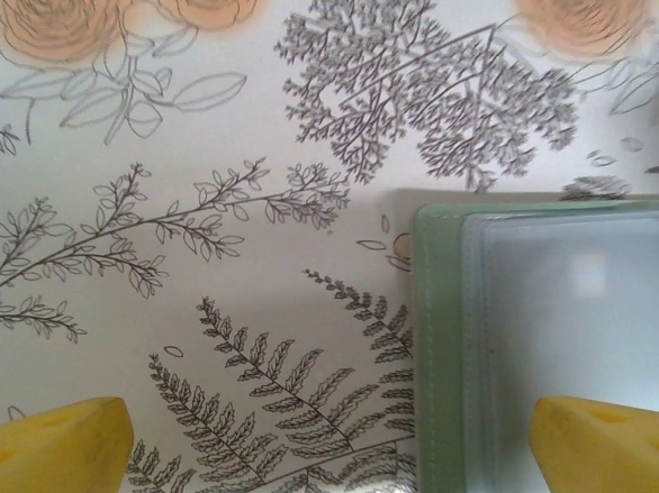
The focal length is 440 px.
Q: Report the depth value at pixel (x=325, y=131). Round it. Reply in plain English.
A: Maybe 12 centimeters.
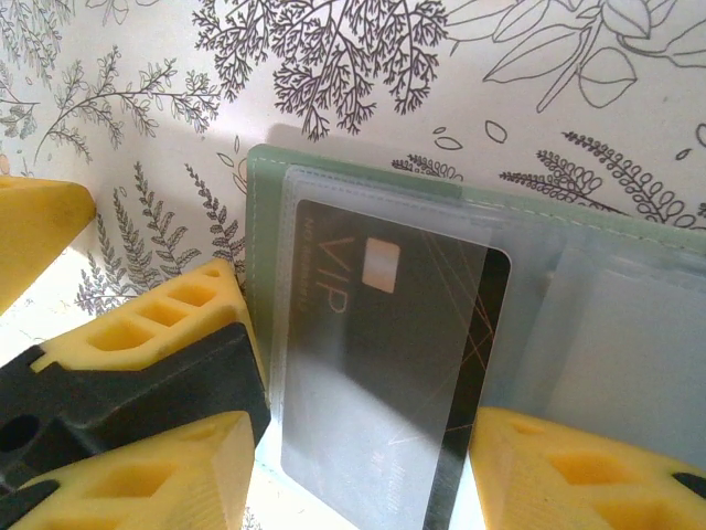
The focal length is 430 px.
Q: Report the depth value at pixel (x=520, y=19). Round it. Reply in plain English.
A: Maybe 8 centimeters.
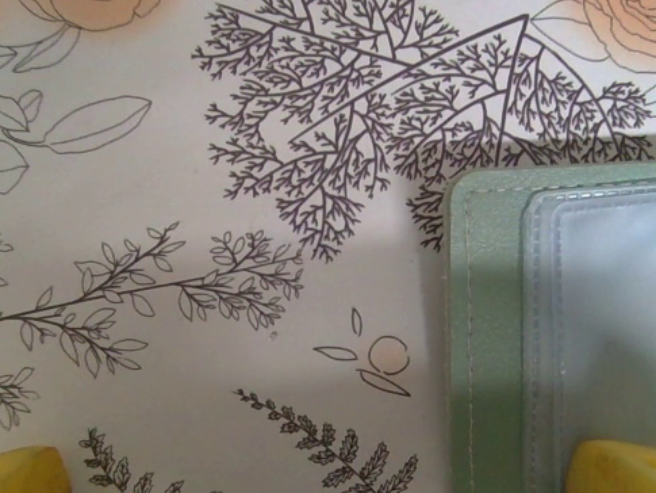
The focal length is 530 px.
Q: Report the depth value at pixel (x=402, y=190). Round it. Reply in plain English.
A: Maybe 10 centimeters.
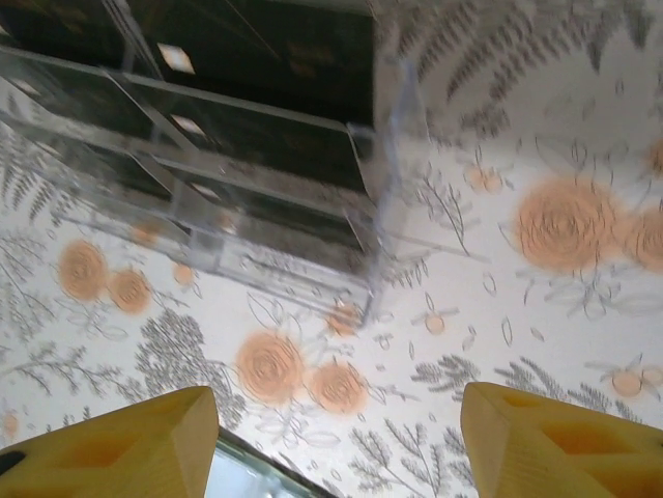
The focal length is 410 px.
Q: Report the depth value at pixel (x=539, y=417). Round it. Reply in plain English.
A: Maybe 7 centimeters.
